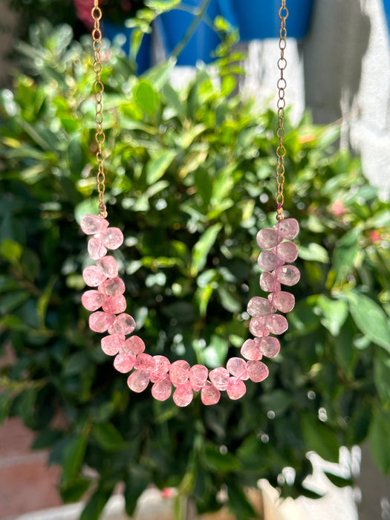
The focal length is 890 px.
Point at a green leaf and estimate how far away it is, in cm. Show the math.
Location: (203, 248)
Edges: (191, 274), (218, 223)
Apparent size = √((218 - 191)² + (274 - 223)²) = 58 px
Physical size ≈ 5.0 cm
Distance from the camera = focal length · physical size / apparent size = 890 · 5.0 / 58 = 76.7 cm
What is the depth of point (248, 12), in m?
0.954
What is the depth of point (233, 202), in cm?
79.9
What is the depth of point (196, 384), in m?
0.622
